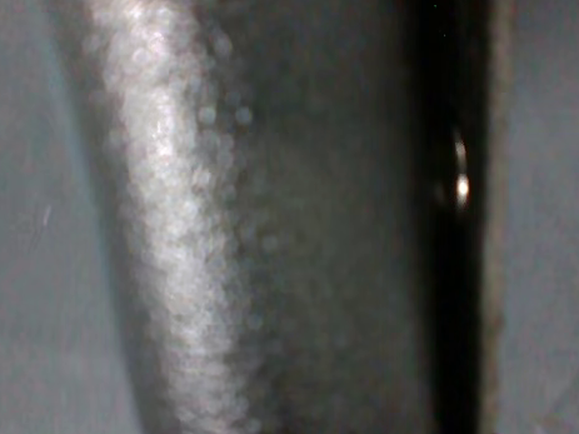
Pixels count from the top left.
- the spot at pixel (500, 430) observed depth: 32cm.
- the spot at pixel (41, 353) distance from viewpoint: 32cm.
- the spot at pixel (53, 65) to the spot at pixel (91, 339) straight line: 11cm.
- distance camera to the spot at pixel (509, 145): 30cm.
